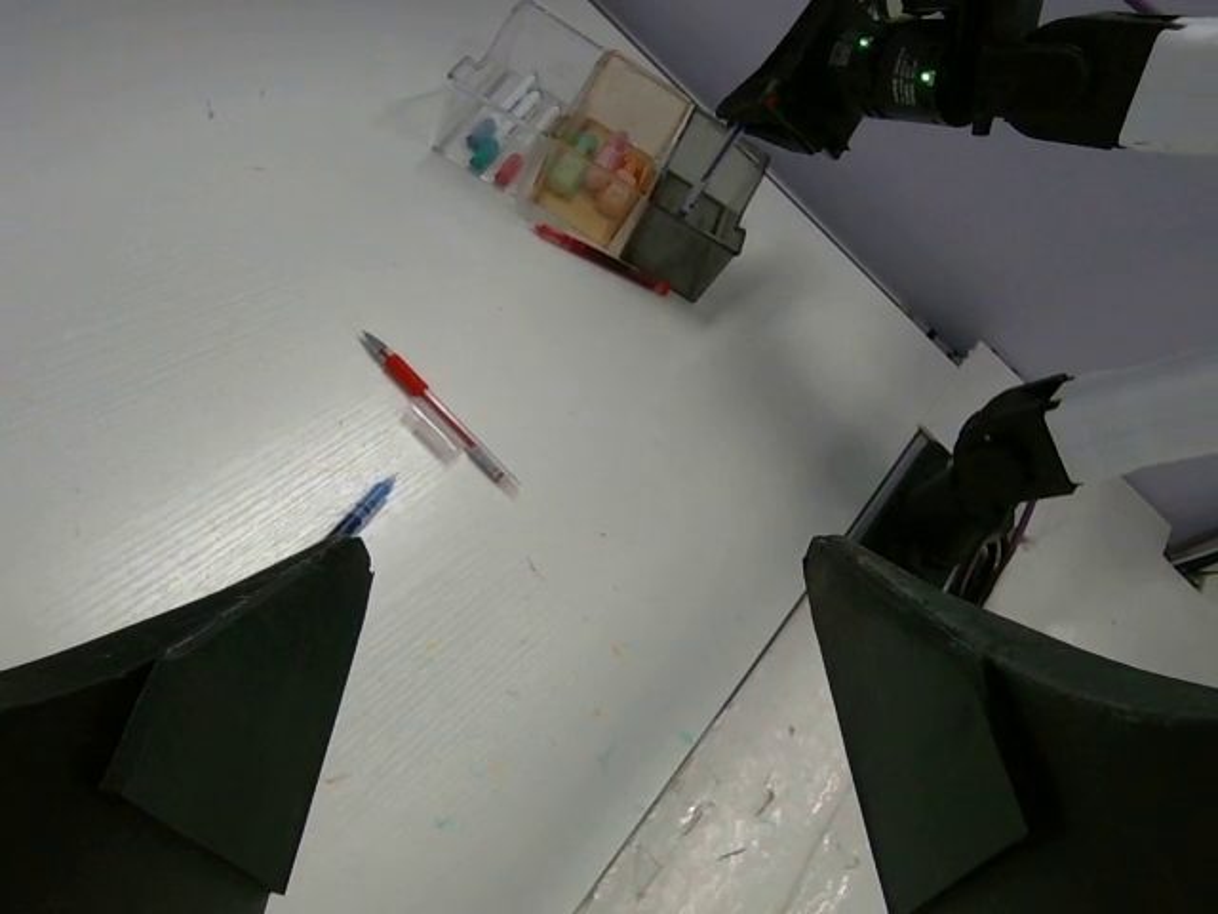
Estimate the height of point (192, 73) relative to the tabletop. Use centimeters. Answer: approximately 0 centimeters
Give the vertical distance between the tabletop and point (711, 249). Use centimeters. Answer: approximately 5 centimeters
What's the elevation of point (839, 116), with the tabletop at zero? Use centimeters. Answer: approximately 17 centimeters
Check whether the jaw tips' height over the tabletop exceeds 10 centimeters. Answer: yep
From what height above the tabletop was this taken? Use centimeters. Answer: approximately 38 centimeters
